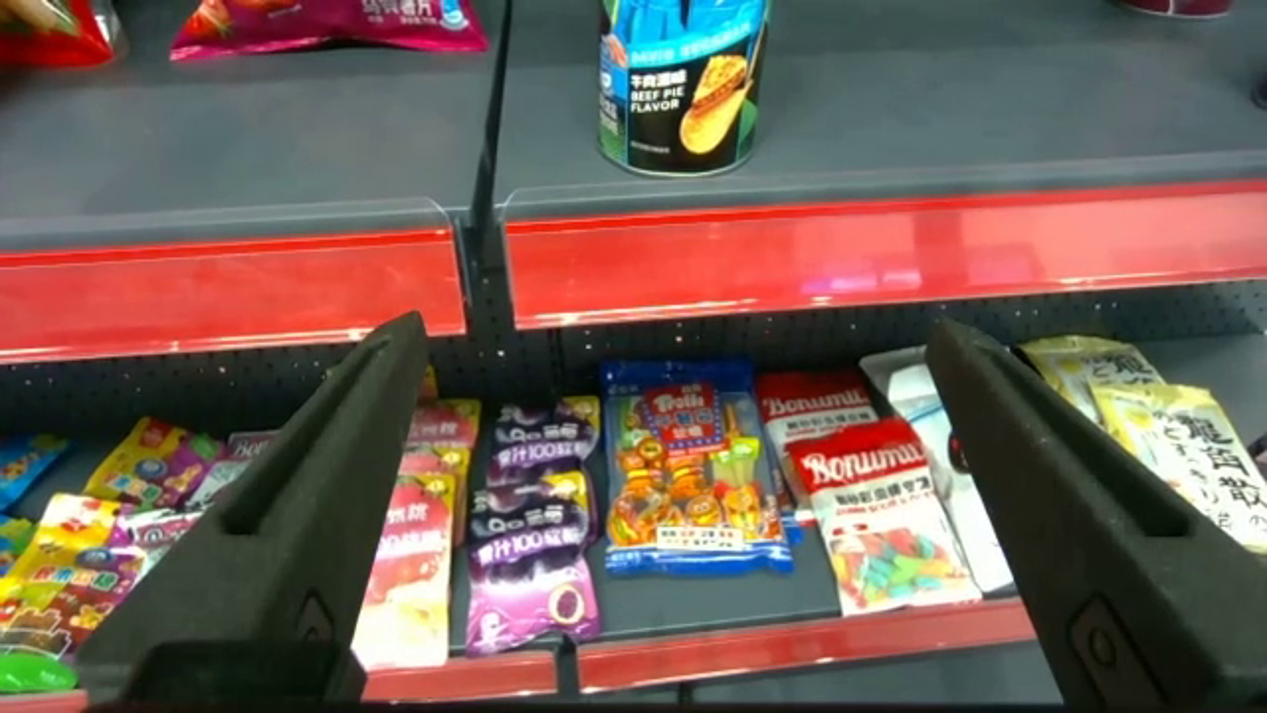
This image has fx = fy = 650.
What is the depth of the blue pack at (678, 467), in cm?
62.2
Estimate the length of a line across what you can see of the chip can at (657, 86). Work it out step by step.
Actual size ≈ 5.8 cm
Edges: (601, 86), (757, 88)
Size in the image = √((757 − 601)² + (88 − 86)²) = 156 px
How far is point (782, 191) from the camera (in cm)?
23.9
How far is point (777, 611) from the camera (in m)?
0.552
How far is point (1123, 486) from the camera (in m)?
0.086
